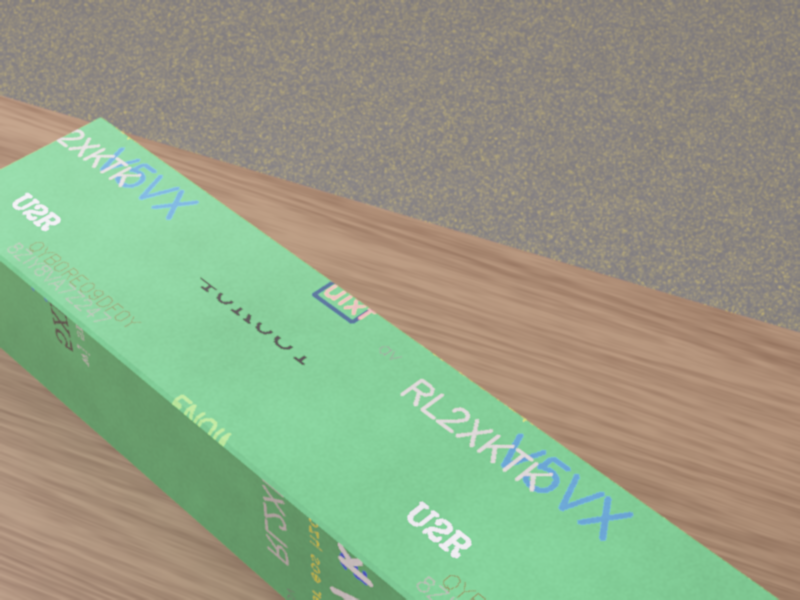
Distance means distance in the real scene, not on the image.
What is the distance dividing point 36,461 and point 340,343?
78mm

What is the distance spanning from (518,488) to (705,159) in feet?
4.913

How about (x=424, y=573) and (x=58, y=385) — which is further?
(x=58, y=385)

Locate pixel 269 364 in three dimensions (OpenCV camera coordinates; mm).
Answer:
(-27, 13, 326)

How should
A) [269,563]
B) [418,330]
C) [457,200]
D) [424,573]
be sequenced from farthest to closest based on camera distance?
[457,200] → [418,330] → [269,563] → [424,573]

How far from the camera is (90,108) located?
5.940ft

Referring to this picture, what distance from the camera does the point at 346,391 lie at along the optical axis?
32.0cm

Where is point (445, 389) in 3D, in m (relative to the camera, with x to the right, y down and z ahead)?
(0.009, 0.018, 0.321)

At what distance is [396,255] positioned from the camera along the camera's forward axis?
405 mm

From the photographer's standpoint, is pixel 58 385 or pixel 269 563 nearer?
pixel 269 563

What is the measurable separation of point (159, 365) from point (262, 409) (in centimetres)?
2.5

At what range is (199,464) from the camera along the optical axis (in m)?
0.324

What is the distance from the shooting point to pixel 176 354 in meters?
0.327

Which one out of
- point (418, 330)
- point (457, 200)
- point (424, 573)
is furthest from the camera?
point (457, 200)

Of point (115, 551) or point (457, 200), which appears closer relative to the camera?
point (115, 551)

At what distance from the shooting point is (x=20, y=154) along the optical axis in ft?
1.425

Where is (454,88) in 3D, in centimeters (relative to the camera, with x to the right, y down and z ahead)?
(6.4, -24.9, 184.6)

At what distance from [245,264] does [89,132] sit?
6.3cm

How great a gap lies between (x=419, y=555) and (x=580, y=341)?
0.354 feet

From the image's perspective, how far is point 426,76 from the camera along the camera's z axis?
6.113 feet

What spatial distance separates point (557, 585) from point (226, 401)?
7.8 centimetres

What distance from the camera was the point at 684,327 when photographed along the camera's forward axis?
38.7 centimetres

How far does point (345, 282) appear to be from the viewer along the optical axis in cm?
39.7
